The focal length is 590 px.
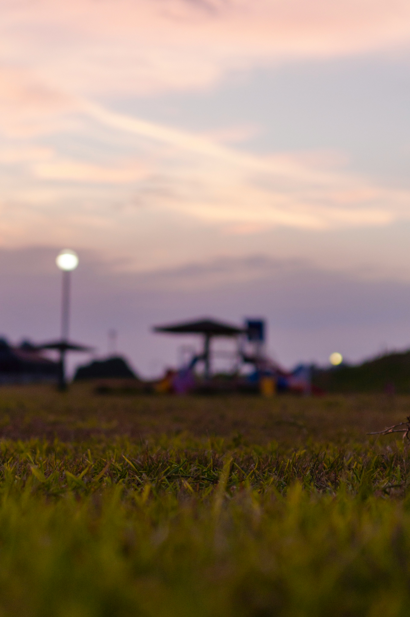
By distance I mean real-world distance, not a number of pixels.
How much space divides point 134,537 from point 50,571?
570mm

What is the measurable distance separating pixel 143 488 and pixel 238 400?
52.5 ft

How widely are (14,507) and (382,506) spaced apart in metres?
1.90

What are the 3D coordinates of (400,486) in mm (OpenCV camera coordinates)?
(1278, 1163, 3865)

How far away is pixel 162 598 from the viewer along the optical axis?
6.21ft

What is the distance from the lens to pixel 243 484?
3984 mm

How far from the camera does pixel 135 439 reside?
7.88 metres

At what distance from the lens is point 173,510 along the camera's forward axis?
10.7 ft

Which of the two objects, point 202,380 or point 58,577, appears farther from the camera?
point 202,380

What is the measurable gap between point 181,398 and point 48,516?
63.8 feet

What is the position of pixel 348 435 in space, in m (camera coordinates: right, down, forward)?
(1.95, 1.72, 8.01)

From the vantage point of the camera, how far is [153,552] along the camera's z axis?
2.29m

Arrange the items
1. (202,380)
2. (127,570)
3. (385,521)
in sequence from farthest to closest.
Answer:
1. (202,380)
2. (385,521)
3. (127,570)

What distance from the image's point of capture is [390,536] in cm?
245

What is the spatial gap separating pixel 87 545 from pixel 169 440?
4.89m

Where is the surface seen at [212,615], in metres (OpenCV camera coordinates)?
(0.02, 0.92, 1.78)

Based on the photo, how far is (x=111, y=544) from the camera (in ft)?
7.54

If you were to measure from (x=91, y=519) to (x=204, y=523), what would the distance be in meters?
0.57

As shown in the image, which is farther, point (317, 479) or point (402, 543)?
point (317, 479)

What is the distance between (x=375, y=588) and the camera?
2.09m

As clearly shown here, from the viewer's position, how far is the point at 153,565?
7.23ft

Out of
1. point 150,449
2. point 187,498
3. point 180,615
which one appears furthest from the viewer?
point 150,449

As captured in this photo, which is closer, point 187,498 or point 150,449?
point 187,498
